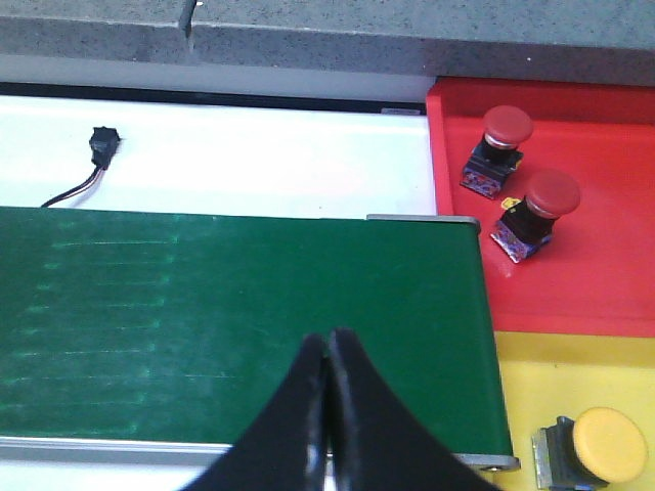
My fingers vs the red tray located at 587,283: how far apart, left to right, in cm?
For the red tray located at 587,283: 20.2 centimetres to the right.
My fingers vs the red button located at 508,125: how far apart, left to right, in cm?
For the red button located at 508,125: 13.4 centimetres to the right.
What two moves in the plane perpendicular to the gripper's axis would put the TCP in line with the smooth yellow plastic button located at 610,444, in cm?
Aligning the claw with the smooth yellow plastic button located at 610,444 in the tool frame takes 14.6 centimetres to the right and 12.5 centimetres down.
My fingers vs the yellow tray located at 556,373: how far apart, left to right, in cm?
For the yellow tray located at 556,373: 16.0 centimetres to the right.
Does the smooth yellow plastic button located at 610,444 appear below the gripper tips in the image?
Yes.
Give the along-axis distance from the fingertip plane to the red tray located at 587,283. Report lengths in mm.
Roughly 263 millimetres ahead of the tips.
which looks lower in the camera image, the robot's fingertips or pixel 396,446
In the camera image, pixel 396,446 appears lower than the robot's fingertips.
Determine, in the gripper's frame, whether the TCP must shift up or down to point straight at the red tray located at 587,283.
In the gripper frame, pointing straight at the red tray located at 587,283 requires the gripper to move down.
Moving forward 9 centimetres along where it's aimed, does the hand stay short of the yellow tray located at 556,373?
Yes
